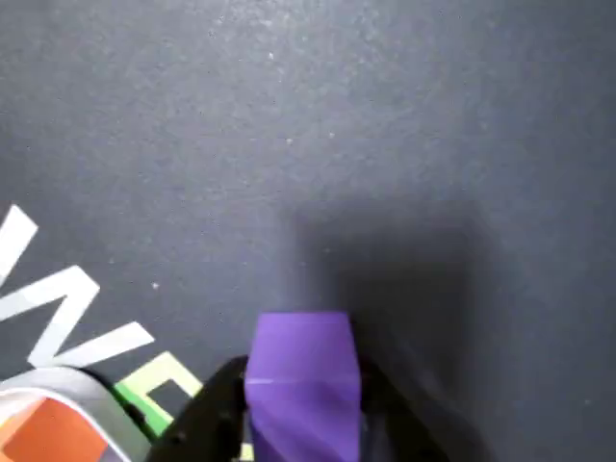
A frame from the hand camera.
From where the picture was taken, point column 530, row 160 is about 7.7 centimetres away.
The distance from the camera to point column 209, row 38 is 7.1 centimetres.
In this image, the depth of point column 292, row 129 is roughly 7.7 centimetres.
The distance between the camera and point column 503, row 178 comes out to 7.9 centimetres.
Point column 478, row 165 appears at a camera distance of 7.8 centimetres.
